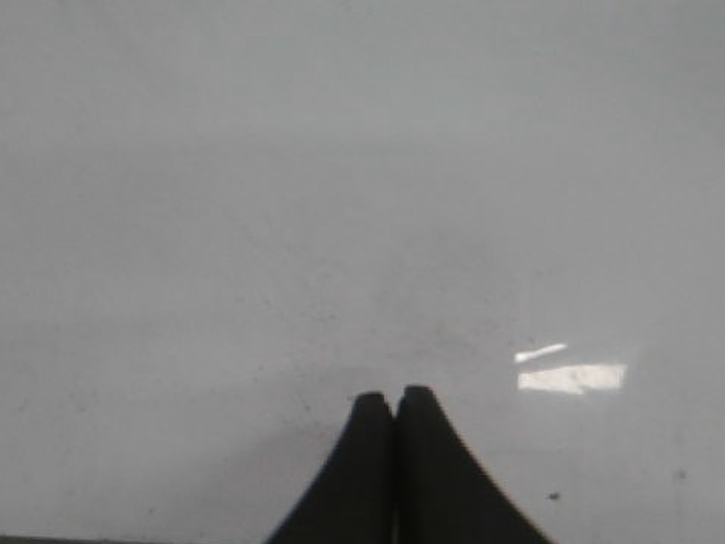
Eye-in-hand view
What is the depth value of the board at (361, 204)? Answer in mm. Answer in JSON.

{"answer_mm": 145}

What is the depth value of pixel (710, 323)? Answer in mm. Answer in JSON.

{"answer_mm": 136}

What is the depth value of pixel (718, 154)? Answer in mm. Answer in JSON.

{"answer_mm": 137}

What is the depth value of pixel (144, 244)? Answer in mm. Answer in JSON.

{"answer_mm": 149}

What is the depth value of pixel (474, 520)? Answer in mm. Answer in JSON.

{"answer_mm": 77}

